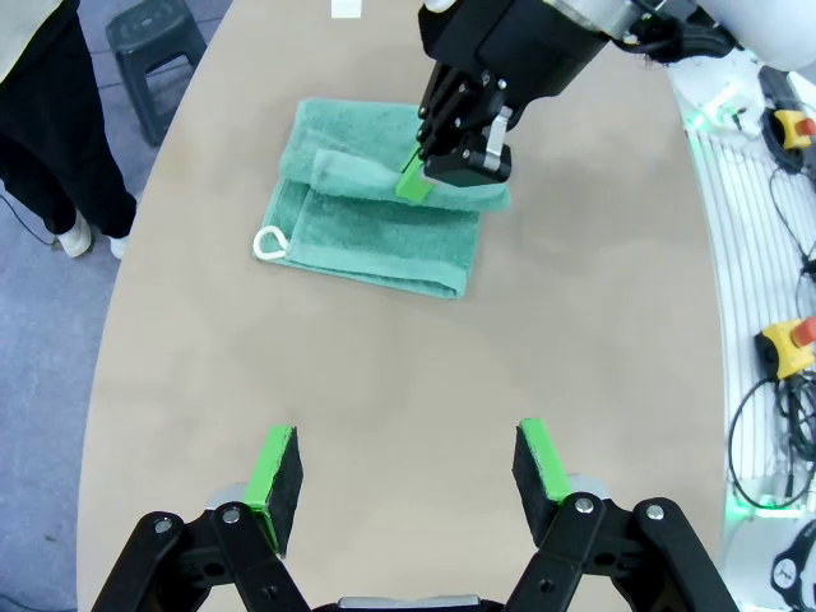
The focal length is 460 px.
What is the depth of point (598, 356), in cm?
38.8
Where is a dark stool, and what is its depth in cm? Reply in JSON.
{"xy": [153, 32], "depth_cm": 103.3}
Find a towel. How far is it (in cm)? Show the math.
Position in the image: (370, 231)
Endpoints: (280, 170), (482, 213)
Span in pixels = √((482 - 280)² + (213 - 170)²) = 207 px
True span ≈ 19.0 cm
Depth = focal length · true span / span in pixels = 460 · 19.0 / 207 = 42.2 cm
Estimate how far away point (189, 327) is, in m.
0.361
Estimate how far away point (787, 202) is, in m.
0.667
